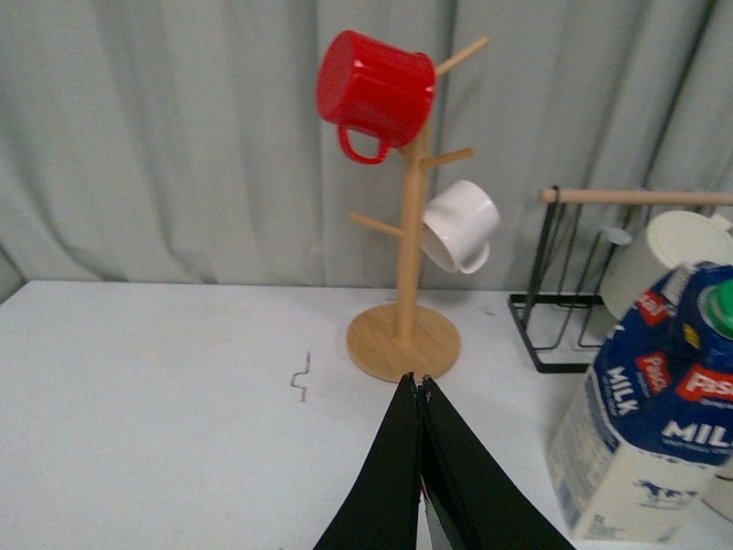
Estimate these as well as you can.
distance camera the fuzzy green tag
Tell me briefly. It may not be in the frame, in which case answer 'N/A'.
N/A
What's the depth of the milk in this frame? Tell me briefly. It may not be in the frame, in which case answer 'N/A'.
The distance between the lens and the milk is 0.250m.
